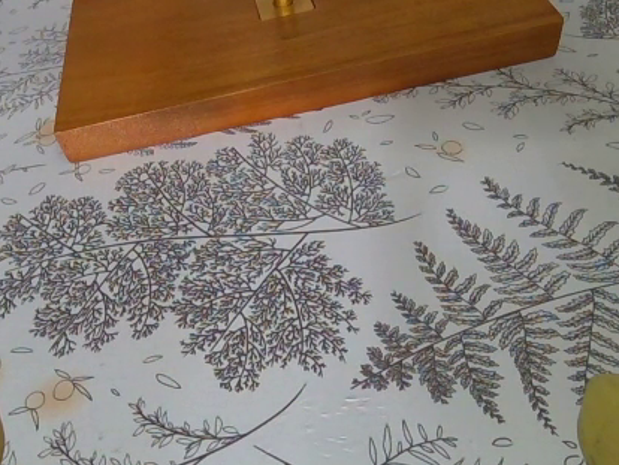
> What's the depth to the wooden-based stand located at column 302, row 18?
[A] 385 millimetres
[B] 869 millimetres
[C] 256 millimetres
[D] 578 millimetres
C
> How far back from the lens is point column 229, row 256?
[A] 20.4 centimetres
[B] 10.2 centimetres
A
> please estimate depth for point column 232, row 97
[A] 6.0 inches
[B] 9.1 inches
B
